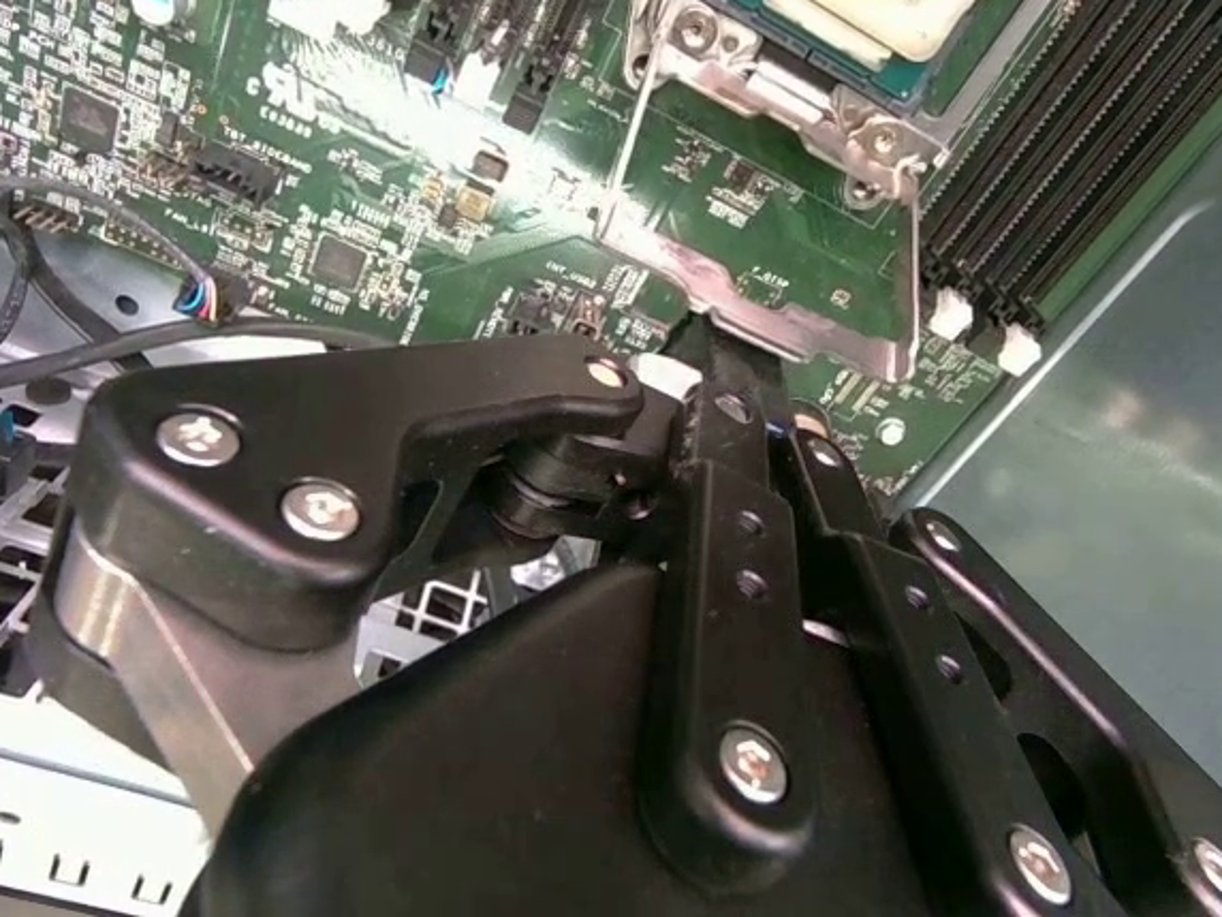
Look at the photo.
Width-wise, the chip at (86, 125) comes in at 0.5 inches.
The image puts the chip at (86, 125) at a depth of 7.2 inches.
